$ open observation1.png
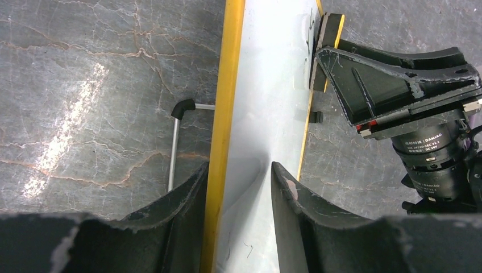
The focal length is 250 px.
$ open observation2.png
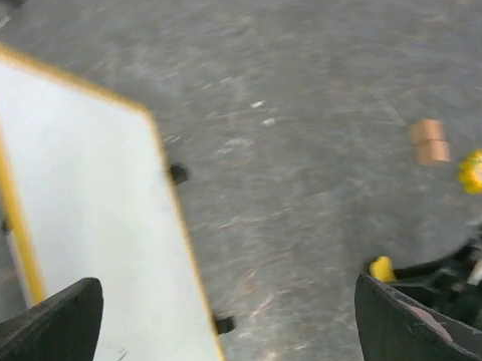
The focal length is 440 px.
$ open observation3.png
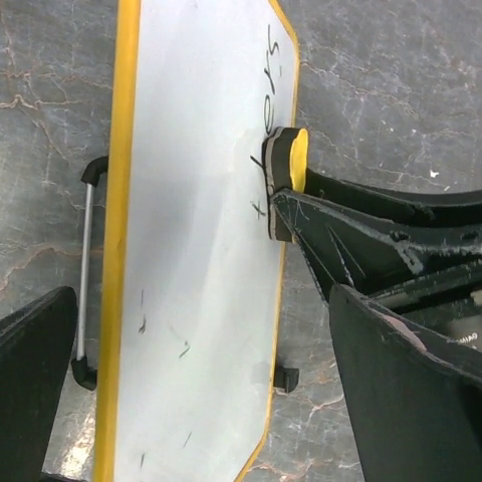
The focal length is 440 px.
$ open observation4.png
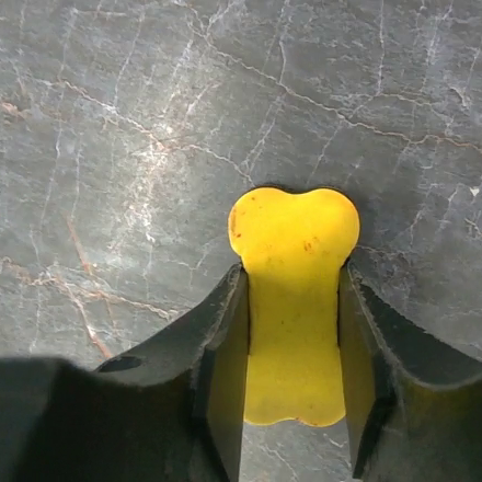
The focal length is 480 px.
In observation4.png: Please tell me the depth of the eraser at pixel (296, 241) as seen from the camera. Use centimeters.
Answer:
around 13.5 centimeters
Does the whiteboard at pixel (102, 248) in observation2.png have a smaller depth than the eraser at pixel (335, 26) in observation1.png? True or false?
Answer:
false
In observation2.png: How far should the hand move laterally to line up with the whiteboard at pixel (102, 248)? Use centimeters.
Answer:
left: 8.1 centimeters
